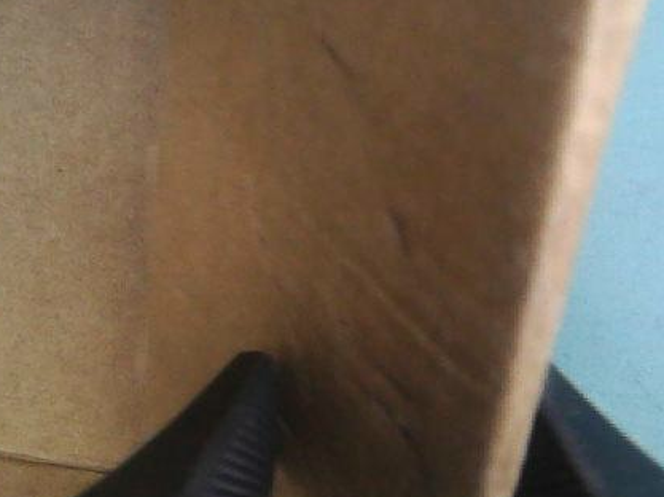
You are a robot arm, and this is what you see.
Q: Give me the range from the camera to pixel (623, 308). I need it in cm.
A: About 21.6 cm
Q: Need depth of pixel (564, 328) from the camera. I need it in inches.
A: About 8.6 in
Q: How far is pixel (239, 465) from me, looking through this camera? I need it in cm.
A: About 9.8 cm
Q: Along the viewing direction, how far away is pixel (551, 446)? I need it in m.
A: About 0.095 m
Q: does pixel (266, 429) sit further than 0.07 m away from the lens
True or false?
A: True
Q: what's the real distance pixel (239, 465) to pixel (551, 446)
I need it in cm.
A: About 3.8 cm
